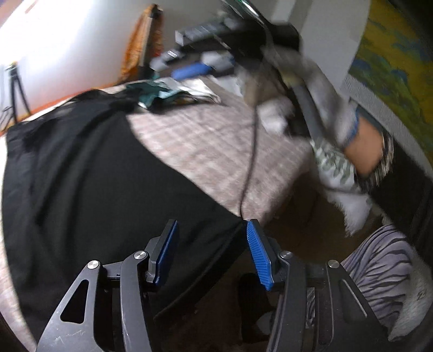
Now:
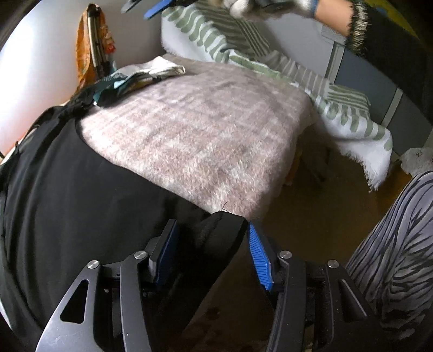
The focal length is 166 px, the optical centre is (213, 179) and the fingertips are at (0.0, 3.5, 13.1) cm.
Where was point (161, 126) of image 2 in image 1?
[203, 147]
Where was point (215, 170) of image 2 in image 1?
[239, 191]
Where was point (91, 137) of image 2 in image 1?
[141, 136]
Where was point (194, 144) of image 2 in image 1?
[226, 170]
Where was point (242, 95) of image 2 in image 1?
[261, 137]
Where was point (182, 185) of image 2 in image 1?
[218, 195]
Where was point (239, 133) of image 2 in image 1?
[256, 169]
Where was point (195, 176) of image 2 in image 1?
[226, 191]
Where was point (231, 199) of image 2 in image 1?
[247, 211]
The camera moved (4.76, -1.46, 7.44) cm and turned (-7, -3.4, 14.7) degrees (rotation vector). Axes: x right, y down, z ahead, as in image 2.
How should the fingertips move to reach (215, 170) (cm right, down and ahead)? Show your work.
Same point in image 1: (239, 191)
Lens distortion: small
Without the rotation = (239, 191) rotated by (7, 3.4, -14.7) degrees = (249, 163)
Parallax in x = 249 - 215 = 34 px
Pixels from centre = 249 - 213 = 36 px
Depth = (focal length * move right - pixels from centre * move ahead) / parallax = (166 * 4.76 - 36 * 7.44) / 34 = (790.16 - 267.84) / 34 = 522.32 / 34 = 15.4 cm
Right of the camera = (x - centre x) * depth / focal length = (215 - 213) * 15.4 / 166 = 0.2 cm
Down from the camera = (y - centre y) * depth / focal length = (170 - 179) * 15.4 / 166 = -0.8 cm
From the fingertips = (right, down, depth) - fingertips = (0.2, -0.8, 15.4) - (0.0, 3.5, 13.1) = (0.2, -4.3, 2.3) cm
If I closed now, would that point be between the fingertips? no
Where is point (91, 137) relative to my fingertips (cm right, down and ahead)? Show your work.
Same point in image 1: (141, 136)
Lens distortion: too large to triangulate
Depth by eye ~ 18.5 cm
Right of the camera ~ -17.5 cm
Down from the camera ~ -6.0 cm
From the fingertips = (right, down, depth) - fingertips = (-17.5, -6.0, 18.5) - (0.0, 3.5, 13.1) = (-17.5, -9.5, 5.4) cm
If I closed now, would that point be between the fingertips? no
